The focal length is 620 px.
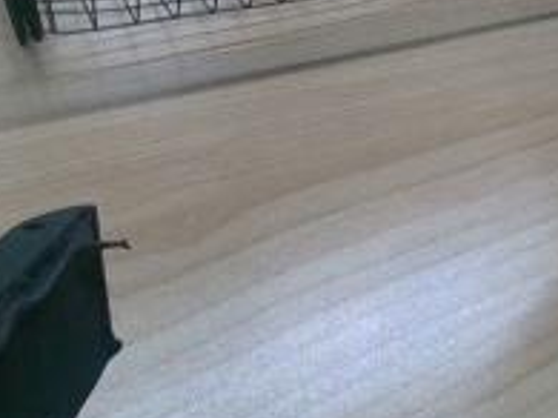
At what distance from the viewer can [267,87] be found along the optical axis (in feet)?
0.670

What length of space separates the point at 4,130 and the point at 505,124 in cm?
15.6

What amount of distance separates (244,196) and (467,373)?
0.077 metres

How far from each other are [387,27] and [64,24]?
0.111 meters

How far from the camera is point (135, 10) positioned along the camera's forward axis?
8.60 inches

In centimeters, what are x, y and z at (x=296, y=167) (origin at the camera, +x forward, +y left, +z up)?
(18.6, -0.5, 1.2)

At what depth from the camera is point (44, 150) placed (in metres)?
0.180

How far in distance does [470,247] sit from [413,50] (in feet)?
0.273

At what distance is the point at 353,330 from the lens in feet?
0.515

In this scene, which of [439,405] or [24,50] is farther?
[24,50]

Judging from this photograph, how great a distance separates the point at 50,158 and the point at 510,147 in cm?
14.2

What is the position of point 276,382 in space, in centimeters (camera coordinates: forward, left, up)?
(14.7, 0.1, -4.2)

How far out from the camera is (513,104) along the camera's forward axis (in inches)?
8.40

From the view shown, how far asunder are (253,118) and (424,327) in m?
0.083

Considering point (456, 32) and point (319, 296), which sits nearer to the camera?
point (319, 296)

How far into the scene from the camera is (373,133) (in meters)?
0.198

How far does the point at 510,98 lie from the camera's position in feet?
0.704

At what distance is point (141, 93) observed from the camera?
0.197m

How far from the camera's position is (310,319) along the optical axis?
15.8cm

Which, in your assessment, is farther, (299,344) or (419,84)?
(419,84)

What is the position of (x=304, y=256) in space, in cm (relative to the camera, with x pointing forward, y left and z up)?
(16.9, -0.7, -1.3)
